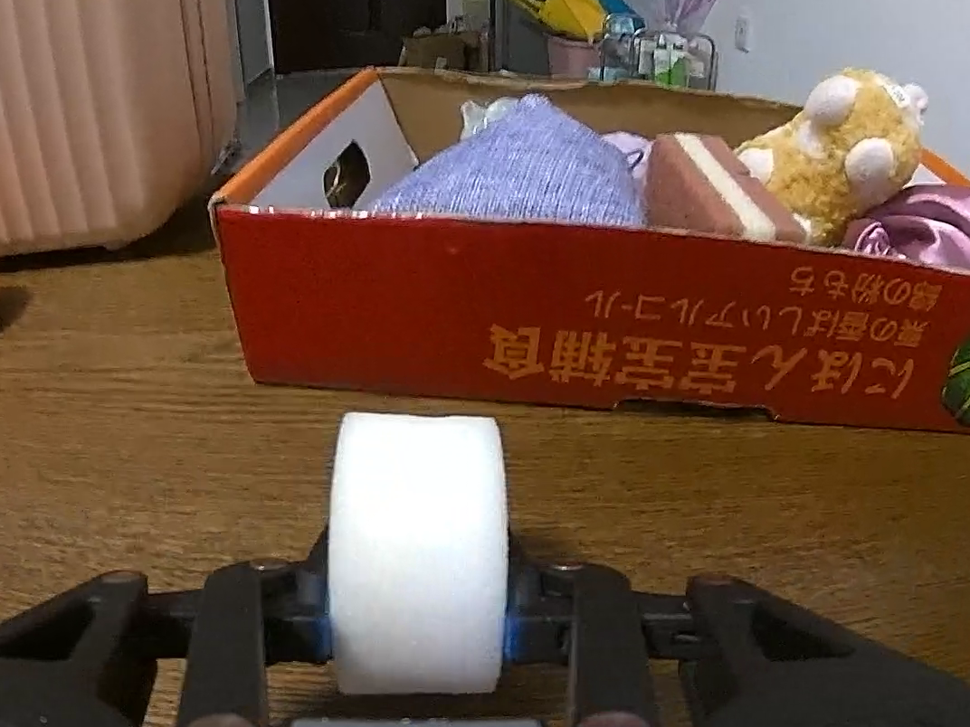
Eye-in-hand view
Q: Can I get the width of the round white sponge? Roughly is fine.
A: Approximately 3cm
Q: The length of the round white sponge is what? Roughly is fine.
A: Approximately 5cm
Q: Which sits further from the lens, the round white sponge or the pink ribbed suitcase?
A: The pink ribbed suitcase
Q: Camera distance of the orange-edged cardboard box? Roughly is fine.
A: Approximately 20cm
